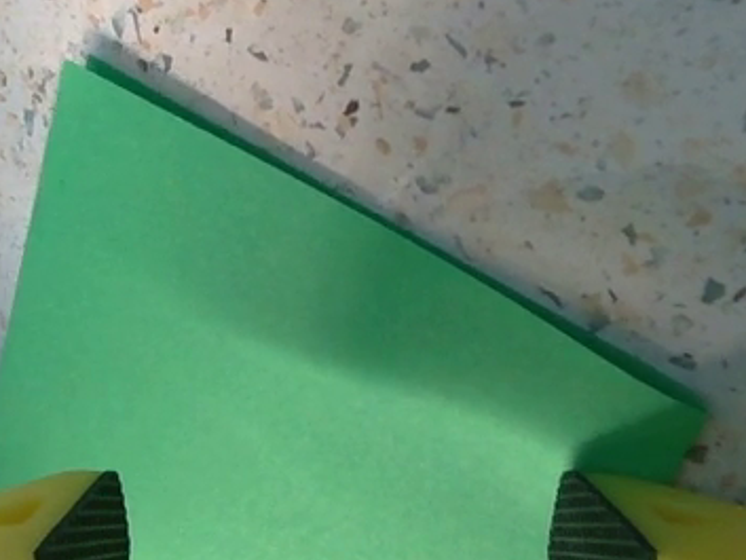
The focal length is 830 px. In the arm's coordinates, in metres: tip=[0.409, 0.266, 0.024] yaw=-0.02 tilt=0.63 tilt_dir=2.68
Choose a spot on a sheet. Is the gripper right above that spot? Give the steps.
Sheet: pixel (307, 406)
Where the gripper would land: (400, 462)
Offset right in the image ~ -0.014 m
Offset up in the image ~ 0.005 m
Image right, in the arm's axes = (cos(yaw), sin(yaw)) = (cos(-0.02), sin(-0.02)) = (1.000, -0.020)
Image up, in the arm's axes = (-sin(yaw), cos(yaw)) = (0.020, 1.000)
Move = offset right * image right + offset up * image up = -0.014 * (1.000, -0.020) + 0.005 * (0.020, 1.000) = (-0.014, 0.005) m
New position = tip + move = (0.409, 0.266) + (-0.014, 0.005) = (0.395, 0.271) m
Length of the move = sqrt((-0.014)**2 + 0.005**2) = 0.015 m
Lined up (within 0.02 m)? 0.015 < 0.02, so yes
